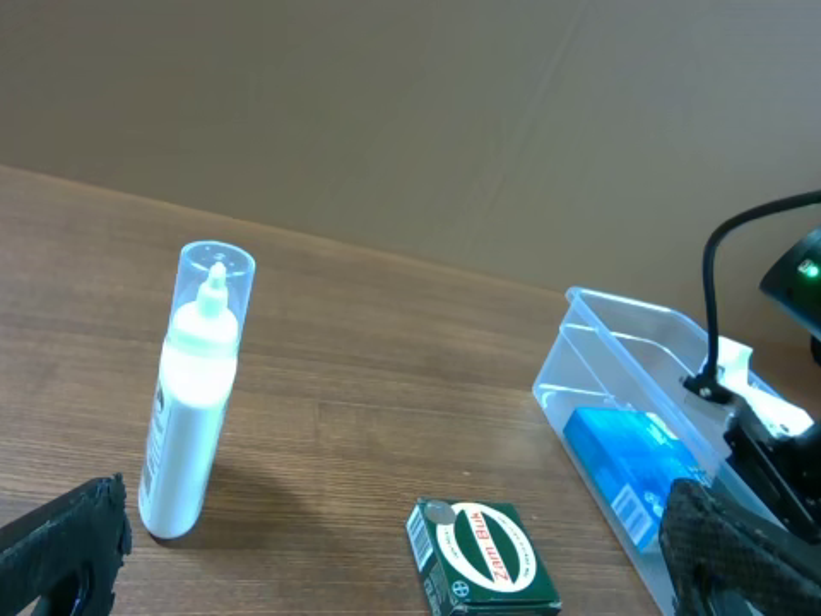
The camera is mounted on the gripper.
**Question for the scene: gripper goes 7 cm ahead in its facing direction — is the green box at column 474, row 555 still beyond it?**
Yes

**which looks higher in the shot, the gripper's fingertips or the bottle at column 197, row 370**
The bottle at column 197, row 370

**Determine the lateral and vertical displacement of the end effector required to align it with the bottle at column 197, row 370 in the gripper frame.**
Left: 3.1 in, then down: 1.8 in

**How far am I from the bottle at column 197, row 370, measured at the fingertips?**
5.8 in

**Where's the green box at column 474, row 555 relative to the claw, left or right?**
Right

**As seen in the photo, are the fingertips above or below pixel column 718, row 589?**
Above

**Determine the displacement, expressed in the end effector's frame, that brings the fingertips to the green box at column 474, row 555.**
Right: 1.5 in, then down: 6.4 in, then forward: 5.0 in

